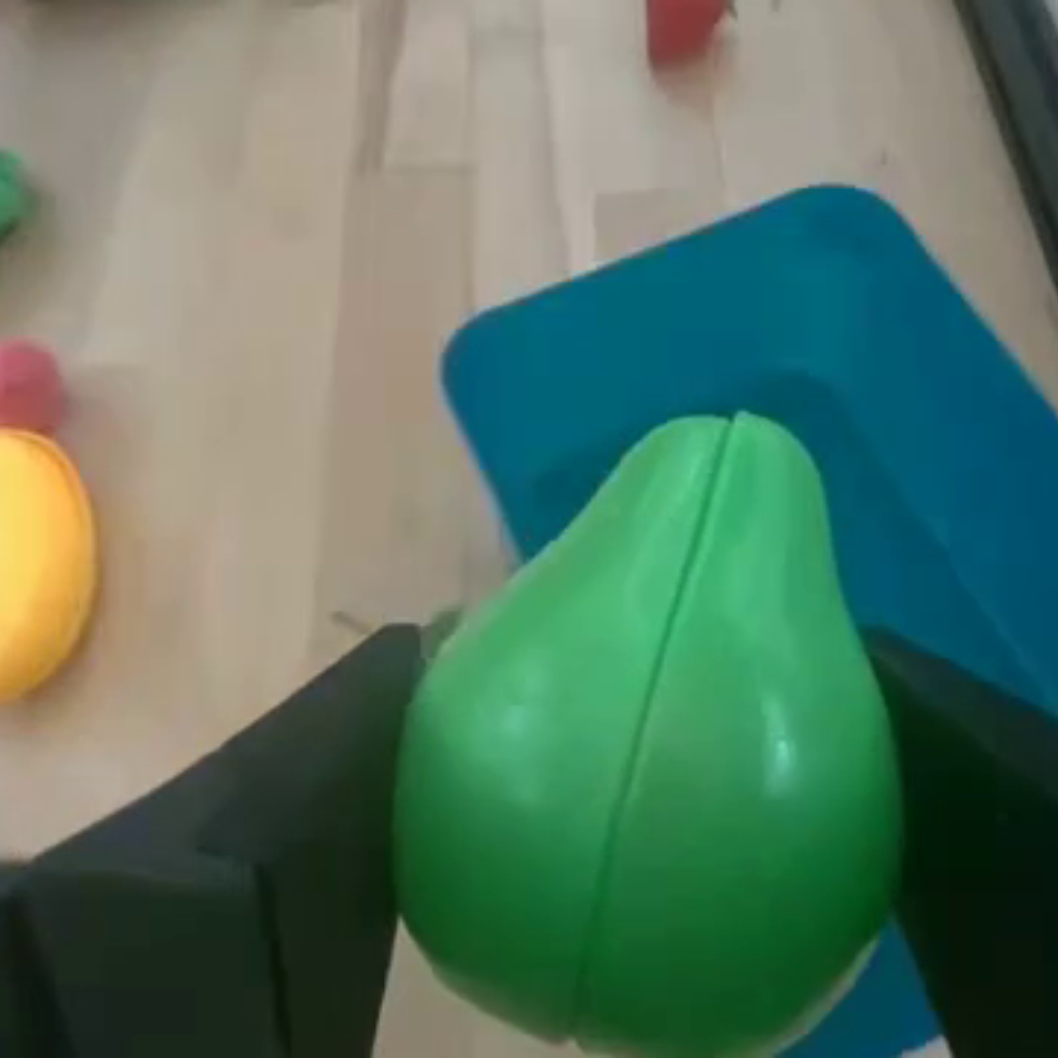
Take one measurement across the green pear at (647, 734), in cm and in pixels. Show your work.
Actual size ≈ 4.3 cm
Endpoints: (407, 734), (891, 734)
Apparent size = 891 - 407 = 484 px
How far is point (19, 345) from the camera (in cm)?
31.8
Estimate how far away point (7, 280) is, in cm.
36.3
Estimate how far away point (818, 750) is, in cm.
8.0
